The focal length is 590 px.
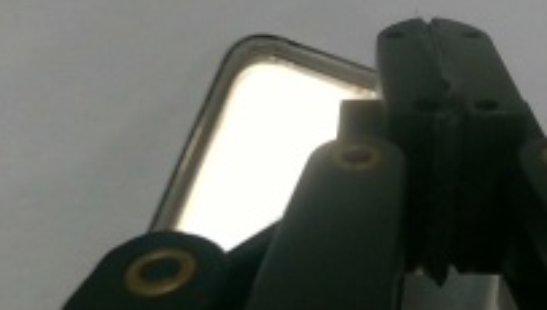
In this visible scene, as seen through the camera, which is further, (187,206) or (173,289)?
(187,206)

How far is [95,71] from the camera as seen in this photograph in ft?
0.463

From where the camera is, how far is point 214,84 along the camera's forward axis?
0.445 ft

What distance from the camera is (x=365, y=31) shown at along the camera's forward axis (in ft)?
0.456

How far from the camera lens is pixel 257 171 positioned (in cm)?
13.4

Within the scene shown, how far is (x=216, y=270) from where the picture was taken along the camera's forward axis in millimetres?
66

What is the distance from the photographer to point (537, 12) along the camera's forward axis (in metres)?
0.137

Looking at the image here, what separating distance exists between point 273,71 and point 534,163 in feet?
0.244

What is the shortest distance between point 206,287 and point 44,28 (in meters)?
0.101

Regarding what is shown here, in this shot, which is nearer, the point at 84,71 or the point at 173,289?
the point at 173,289

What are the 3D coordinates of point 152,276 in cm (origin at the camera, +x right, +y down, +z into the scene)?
(-1.2, 1.3, 6.6)

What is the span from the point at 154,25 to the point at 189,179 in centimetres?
3.8

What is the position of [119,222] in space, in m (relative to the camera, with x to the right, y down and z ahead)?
(-0.032, 0.014, 0.135)

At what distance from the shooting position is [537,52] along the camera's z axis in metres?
0.135

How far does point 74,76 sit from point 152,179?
0.030 meters

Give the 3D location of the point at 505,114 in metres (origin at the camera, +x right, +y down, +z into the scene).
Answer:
(0.033, -0.006, 0.078)

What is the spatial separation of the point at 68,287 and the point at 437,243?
0.083 metres

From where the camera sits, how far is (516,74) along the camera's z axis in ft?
0.440

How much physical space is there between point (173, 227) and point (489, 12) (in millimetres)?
90

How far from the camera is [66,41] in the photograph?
0.469 ft
